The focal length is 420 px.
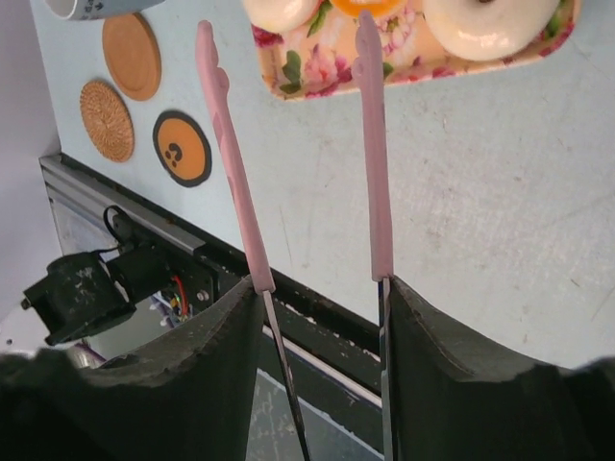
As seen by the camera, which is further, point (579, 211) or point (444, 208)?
point (444, 208)

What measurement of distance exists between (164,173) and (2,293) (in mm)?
462

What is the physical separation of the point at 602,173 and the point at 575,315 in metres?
0.096

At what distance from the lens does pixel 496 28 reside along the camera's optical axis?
202 mm

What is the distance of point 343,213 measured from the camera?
0.347m

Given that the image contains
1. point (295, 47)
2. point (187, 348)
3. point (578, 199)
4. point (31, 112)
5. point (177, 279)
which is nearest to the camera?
point (187, 348)

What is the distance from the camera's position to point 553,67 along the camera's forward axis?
0.220 metres

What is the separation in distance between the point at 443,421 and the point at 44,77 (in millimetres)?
748

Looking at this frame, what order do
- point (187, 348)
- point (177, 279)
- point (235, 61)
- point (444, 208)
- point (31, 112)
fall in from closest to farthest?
1. point (187, 348)
2. point (444, 208)
3. point (235, 61)
4. point (177, 279)
5. point (31, 112)

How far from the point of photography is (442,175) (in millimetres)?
282

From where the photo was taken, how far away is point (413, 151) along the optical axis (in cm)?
28.8

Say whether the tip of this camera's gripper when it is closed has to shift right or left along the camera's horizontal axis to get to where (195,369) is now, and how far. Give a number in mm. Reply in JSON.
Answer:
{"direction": "left", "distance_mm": 25}

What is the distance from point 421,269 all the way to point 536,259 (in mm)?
84

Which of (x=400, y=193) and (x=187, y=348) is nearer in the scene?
(x=187, y=348)

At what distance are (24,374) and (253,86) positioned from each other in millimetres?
346

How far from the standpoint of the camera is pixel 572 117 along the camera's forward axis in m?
0.223

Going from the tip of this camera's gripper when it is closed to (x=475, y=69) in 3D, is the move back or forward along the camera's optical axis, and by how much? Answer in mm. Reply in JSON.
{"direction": "forward", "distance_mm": 79}

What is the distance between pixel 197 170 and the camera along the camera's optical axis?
442mm

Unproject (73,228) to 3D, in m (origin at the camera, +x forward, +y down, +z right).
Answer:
(0.692, -0.004, -0.384)

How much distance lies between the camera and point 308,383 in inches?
17.99

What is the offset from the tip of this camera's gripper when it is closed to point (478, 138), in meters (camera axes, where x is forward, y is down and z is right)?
(0.109, -0.076, 0.103)

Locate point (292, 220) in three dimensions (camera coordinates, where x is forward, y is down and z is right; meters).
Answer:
(0.385, -0.009, -0.013)

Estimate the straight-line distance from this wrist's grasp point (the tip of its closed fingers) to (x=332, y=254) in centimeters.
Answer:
22.4

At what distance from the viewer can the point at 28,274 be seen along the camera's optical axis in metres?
0.742

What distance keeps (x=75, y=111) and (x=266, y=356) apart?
0.402m

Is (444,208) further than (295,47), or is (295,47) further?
(295,47)

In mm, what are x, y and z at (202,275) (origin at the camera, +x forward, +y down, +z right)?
(492, 52, -123)
